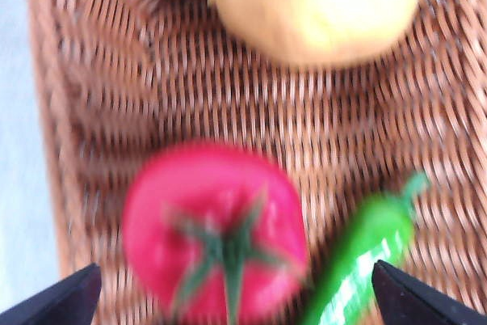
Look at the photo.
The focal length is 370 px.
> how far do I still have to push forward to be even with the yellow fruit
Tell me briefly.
The axial distance from the jaws to the yellow fruit is 6.6 centimeters.
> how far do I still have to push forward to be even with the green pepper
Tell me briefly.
The axial distance from the jaws to the green pepper is 5.1 centimeters.
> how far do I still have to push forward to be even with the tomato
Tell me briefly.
The axial distance from the jaws to the tomato is 2.3 centimeters.
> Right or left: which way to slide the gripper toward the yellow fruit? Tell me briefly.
From the hand's current position, the yellow fruit is to the right.
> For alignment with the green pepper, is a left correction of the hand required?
no
